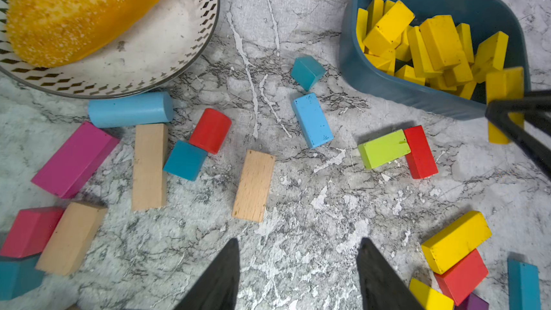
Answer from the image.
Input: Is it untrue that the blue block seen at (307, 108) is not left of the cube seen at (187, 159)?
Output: No.
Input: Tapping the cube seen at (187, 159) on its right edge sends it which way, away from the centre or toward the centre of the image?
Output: Away from the centre.
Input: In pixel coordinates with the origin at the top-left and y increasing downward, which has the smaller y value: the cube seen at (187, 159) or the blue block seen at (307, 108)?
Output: The blue block.
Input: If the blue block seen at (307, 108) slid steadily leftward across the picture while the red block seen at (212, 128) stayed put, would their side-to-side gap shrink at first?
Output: Yes.
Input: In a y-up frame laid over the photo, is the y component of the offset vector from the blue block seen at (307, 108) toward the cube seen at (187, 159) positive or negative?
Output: Negative.
